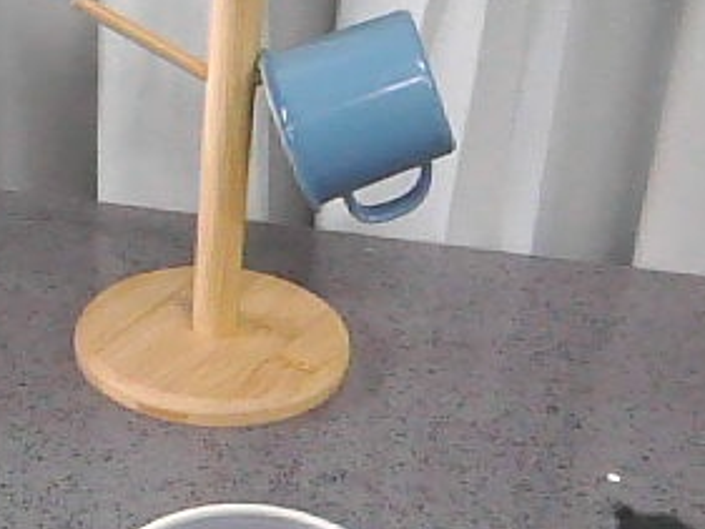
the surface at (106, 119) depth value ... 74 centimeters
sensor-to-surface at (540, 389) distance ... 59 centimeters
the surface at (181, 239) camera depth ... 70 centimeters
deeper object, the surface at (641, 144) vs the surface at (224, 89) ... the surface at (641, 144)
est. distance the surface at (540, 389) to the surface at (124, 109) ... 31 centimeters
